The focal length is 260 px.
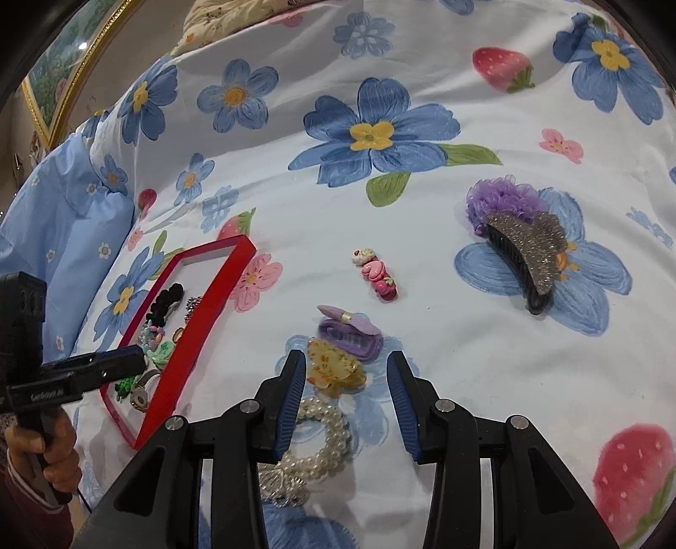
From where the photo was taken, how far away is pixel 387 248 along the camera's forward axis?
237mm

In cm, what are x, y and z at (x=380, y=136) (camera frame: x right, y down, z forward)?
(6.1, -24.9, 36.7)

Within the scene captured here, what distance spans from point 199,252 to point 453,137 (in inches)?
17.18

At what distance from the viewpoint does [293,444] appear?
0.156 m

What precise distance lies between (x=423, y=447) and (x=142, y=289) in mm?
546

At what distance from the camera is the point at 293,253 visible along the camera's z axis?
0.282 meters

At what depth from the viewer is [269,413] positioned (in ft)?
0.250

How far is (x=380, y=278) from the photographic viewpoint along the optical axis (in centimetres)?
20.9

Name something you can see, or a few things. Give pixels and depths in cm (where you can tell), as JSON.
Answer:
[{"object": "pearl bracelet", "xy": [321, 444]}, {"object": "pink hair clip", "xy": [376, 275], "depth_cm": 20.9}, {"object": "blue pillow", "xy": [64, 220]}, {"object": "purple scrunchie", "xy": [503, 199], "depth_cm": 19.3}]

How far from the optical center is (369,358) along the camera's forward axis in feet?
0.580

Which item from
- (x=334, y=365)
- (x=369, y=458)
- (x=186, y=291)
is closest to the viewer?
(x=369, y=458)

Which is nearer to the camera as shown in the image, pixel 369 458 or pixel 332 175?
pixel 369 458

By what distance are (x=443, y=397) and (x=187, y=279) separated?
0.393 m

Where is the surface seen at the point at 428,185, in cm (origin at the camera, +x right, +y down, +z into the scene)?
(9.7, -12.0, 27.1)

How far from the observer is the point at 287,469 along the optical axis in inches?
5.39

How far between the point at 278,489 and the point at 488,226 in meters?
0.258

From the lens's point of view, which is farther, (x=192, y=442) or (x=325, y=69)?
(x=325, y=69)

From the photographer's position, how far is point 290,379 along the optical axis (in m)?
0.094
